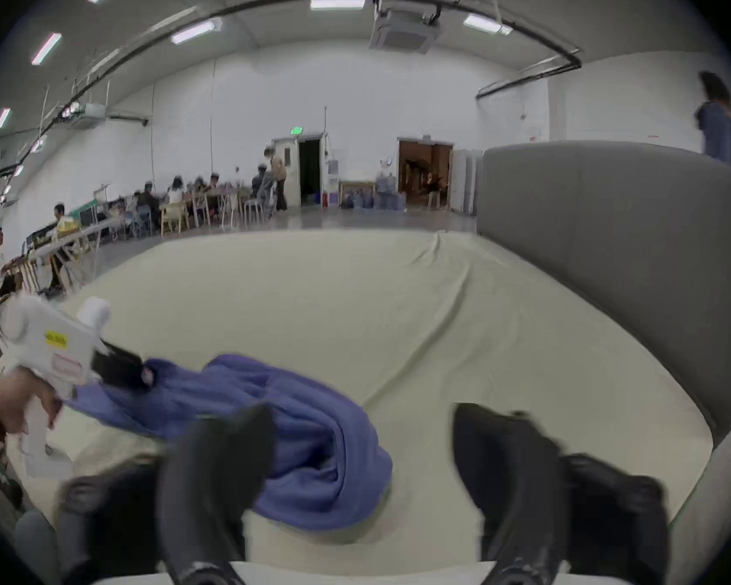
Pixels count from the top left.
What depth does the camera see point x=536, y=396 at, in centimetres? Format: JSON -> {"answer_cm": 29.3}
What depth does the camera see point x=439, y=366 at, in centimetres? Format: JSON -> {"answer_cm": 37.4}
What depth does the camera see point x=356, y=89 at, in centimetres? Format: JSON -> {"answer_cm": 535.0}
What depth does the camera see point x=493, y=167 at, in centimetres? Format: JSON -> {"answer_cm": 104.4}
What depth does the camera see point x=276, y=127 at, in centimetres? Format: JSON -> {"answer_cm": 563.7}
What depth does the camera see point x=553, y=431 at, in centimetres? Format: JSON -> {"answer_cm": 23.1}
